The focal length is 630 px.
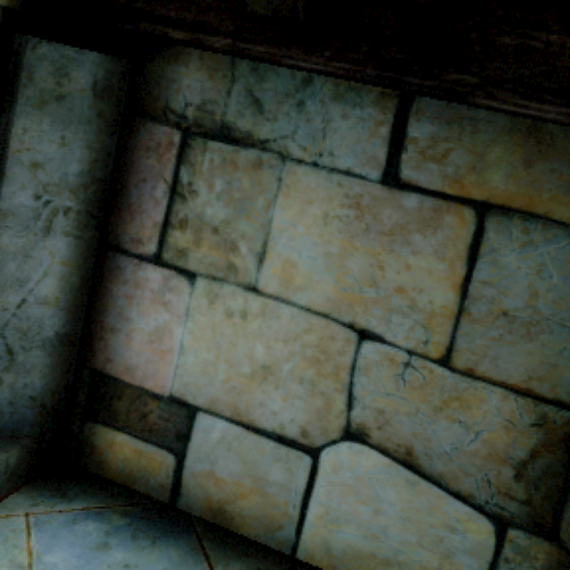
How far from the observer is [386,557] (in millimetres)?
2010

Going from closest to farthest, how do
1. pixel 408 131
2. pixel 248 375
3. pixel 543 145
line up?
pixel 543 145, pixel 408 131, pixel 248 375

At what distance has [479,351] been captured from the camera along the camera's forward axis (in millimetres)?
1791

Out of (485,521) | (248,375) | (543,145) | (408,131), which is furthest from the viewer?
(248,375)

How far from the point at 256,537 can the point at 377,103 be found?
4.64 ft

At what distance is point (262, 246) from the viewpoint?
1983 millimetres

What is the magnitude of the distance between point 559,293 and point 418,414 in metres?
0.54

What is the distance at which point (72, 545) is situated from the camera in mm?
2015

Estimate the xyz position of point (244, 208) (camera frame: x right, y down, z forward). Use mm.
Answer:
(-117, -248, 1982)

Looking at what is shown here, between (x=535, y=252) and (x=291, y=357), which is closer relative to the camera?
(x=535, y=252)

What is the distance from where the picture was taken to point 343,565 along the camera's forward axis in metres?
2.07

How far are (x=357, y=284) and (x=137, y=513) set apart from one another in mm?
1032

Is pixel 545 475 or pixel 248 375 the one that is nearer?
pixel 545 475

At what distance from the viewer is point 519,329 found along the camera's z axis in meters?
1.74

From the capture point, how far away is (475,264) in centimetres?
175

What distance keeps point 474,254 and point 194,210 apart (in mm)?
884

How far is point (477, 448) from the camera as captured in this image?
1844 millimetres

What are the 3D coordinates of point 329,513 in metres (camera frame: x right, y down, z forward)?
(0.15, 0.68, 2.06)

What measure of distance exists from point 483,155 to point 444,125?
139 mm

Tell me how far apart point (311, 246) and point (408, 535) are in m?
0.90

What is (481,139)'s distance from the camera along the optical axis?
66.1 inches

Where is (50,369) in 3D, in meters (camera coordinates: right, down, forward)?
(-0.74, 0.25, 2.17)

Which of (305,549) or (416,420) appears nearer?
(416,420)
